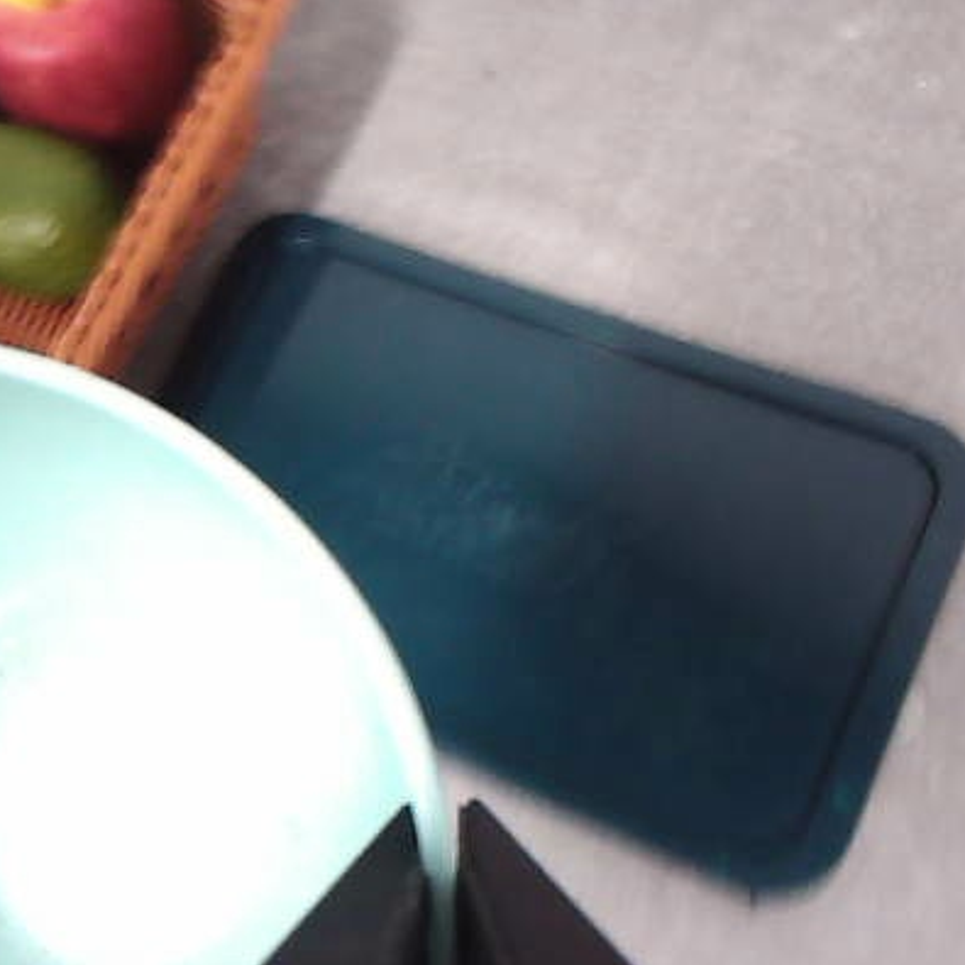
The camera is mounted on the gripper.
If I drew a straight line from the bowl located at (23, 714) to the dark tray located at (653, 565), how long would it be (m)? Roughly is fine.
0.23 m
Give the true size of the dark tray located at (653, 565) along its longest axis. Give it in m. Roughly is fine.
0.26 m
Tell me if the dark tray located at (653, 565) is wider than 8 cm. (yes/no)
yes
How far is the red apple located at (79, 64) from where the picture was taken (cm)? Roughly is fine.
36 cm
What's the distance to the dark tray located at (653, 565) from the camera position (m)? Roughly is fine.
0.35 m
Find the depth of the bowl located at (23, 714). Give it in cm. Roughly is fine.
16 cm
